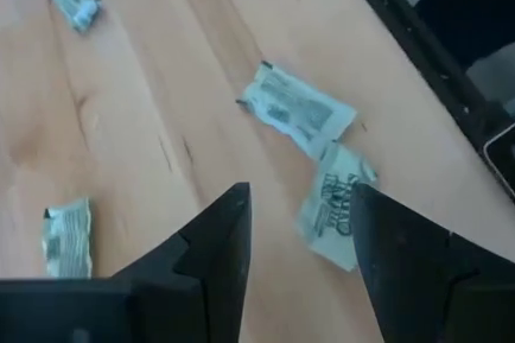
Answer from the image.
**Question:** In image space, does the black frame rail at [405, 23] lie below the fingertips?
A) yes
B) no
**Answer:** B

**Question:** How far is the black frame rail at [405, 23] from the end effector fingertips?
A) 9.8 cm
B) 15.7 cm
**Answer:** B

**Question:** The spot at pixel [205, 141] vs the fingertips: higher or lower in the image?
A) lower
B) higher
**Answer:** B

